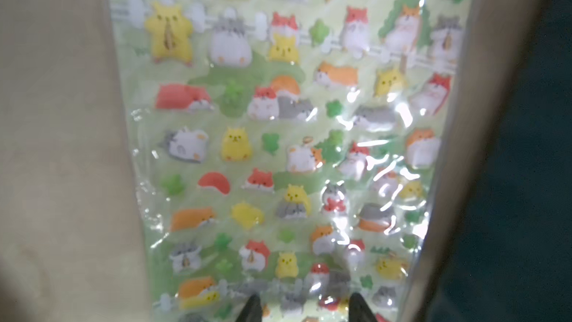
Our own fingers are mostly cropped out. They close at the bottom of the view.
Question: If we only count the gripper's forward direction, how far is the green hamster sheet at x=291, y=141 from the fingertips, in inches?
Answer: 0.4 in

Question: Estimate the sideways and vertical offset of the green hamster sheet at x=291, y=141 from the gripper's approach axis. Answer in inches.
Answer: left by 0.2 in, then up by 2.3 in

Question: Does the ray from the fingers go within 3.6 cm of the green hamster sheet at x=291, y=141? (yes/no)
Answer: no

